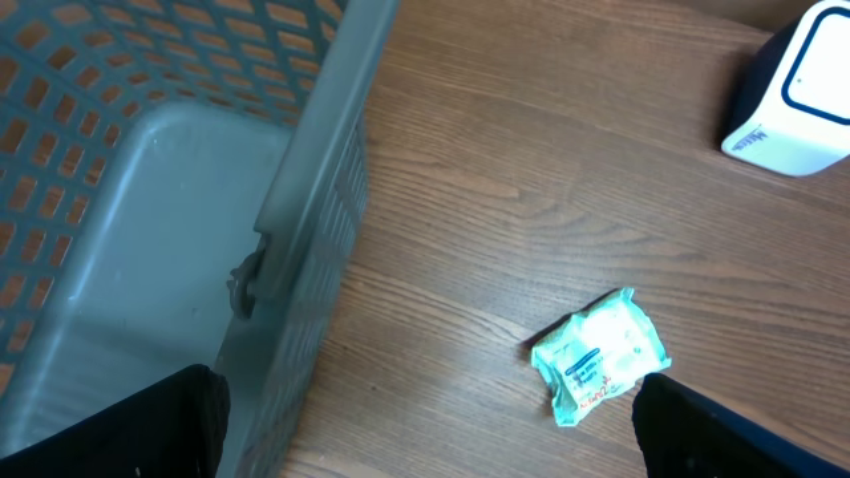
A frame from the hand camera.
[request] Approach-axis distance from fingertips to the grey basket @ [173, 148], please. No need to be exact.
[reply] 326 mm along the approach axis.
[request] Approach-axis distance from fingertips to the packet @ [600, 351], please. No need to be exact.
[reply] 218 mm along the approach axis.
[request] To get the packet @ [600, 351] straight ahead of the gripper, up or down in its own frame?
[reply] Move the gripper down.
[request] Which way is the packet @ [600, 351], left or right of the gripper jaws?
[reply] Right, I think.
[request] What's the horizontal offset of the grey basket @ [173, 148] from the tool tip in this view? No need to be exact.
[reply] Looks like 237 mm to the left.
